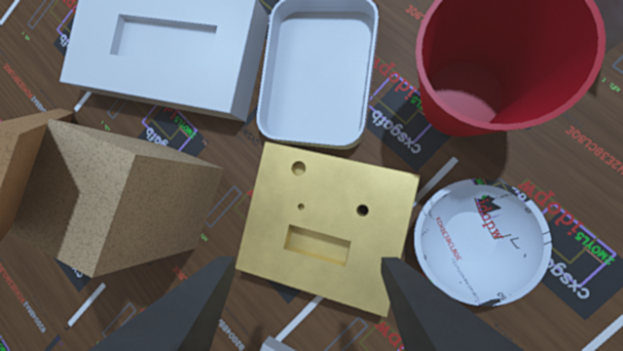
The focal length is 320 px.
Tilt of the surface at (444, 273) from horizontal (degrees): 54°
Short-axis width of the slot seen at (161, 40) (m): 0.039 m
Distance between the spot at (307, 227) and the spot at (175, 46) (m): 0.204 m
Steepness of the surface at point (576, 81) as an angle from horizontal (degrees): 82°
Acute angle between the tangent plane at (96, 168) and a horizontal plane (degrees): 0°
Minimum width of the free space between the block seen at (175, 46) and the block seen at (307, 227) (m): 0.039 m
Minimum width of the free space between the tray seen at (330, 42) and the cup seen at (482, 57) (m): 0.038 m
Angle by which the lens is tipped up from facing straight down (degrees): 13°
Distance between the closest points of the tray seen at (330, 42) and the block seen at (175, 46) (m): 0.012 m
